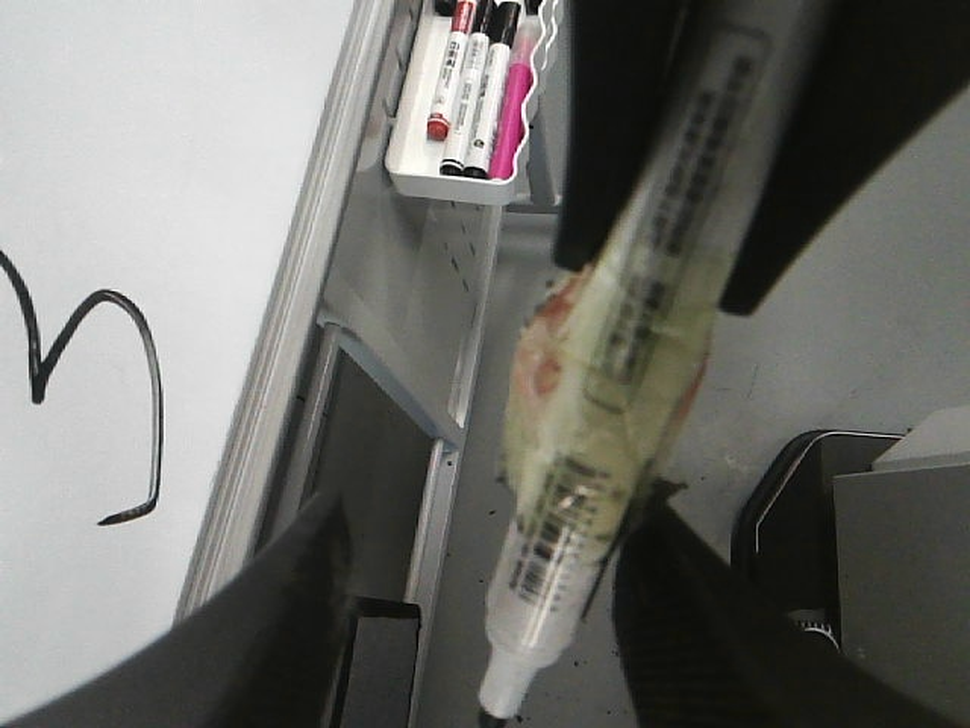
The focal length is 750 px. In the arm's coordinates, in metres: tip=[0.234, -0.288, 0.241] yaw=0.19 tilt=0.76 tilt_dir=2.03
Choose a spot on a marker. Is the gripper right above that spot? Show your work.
Marker: at (608, 381)
Spot straight below the gripper: (483, 546)
Offset right in the picture ≈ 0.021 m
Offset up in the picture ≈ 0.015 m
Picture right, in the arm's axes = (cos(yaw), sin(yaw)) = (cos(0.19), sin(0.19)) = (0.982, 0.189)
Picture up, in the arm's axes = (-sin(yaw), cos(yaw)) = (-0.189, 0.982)
Move = offset right * picture right + offset up * picture up = 0.021 * (0.982, 0.189) + 0.015 * (-0.189, 0.982) = (0.018, 0.019) m
New position = tip + move = (0.234, -0.288) + (0.018, 0.019) = (0.252, -0.269) m
Distance to move = sqrt(0.018^2 + 0.019^2) = 0.026 m
Lined up (within 0.02 m)? 0.026 >= 0.02, so no
